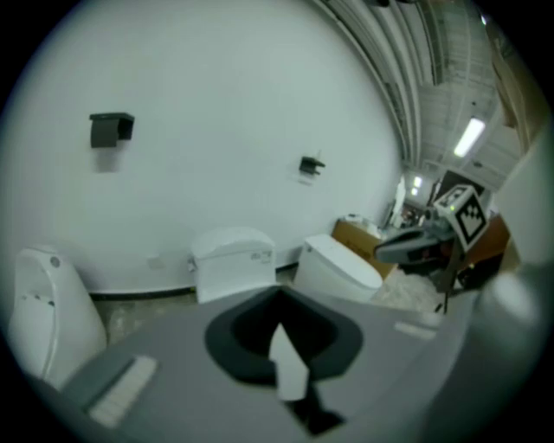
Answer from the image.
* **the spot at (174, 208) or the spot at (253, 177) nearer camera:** the spot at (174, 208)
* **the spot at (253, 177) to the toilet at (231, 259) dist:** 47.4 cm
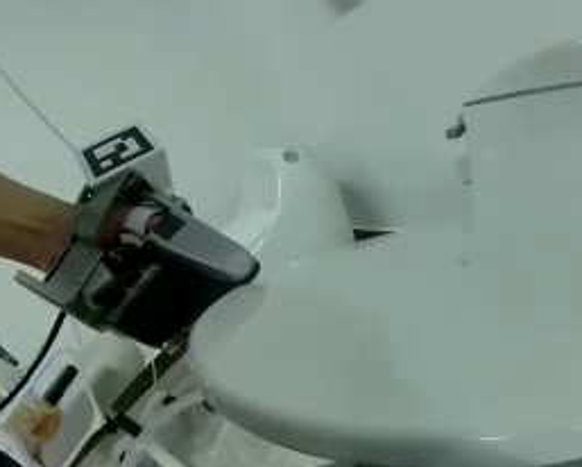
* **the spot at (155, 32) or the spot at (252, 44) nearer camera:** the spot at (252, 44)
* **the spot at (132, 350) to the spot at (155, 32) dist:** 142.0 cm
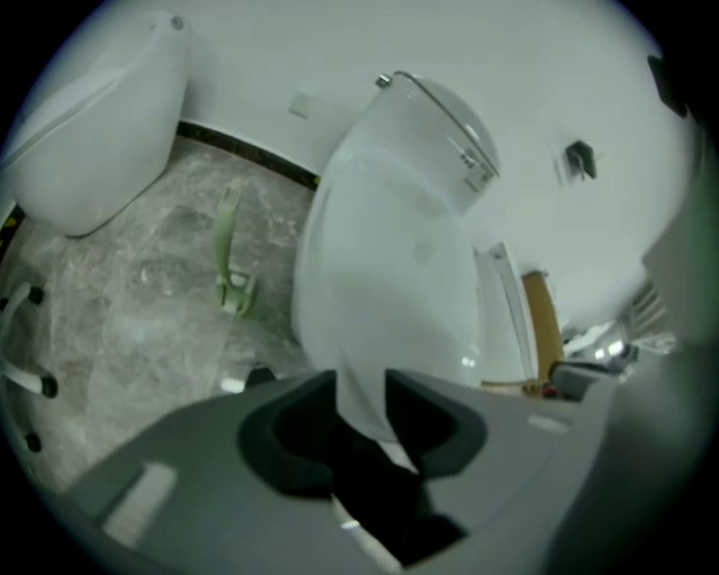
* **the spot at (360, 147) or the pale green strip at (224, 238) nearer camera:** the pale green strip at (224, 238)
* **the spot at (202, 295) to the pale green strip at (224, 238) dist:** 37.4 cm
